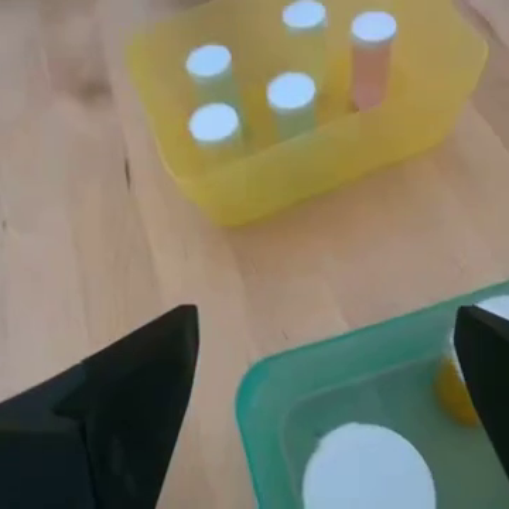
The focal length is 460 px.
the green bin @ (306, 369) forward offset from fingertips along the approach axis = 11.0 centimeters
Image vertical correction to aim the fingers at the green bin @ (306, 369) = Down
lateral move to align with the green bin @ (306, 369) = Left: 0.3 centimeters
